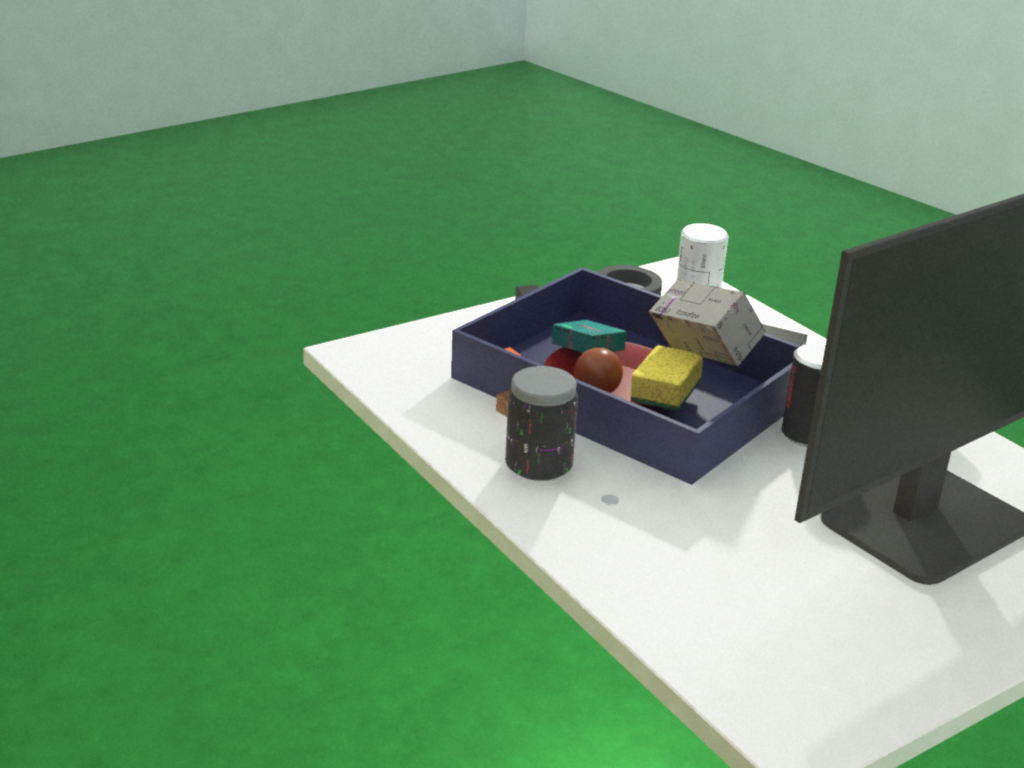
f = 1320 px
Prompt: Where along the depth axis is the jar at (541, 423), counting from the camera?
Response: About 1.59 m from the camera.

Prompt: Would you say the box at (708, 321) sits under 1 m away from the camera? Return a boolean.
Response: false

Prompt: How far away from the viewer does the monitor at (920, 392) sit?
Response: Roughly 1.44 m.

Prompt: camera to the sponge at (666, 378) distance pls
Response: Maybe 1.74 m.

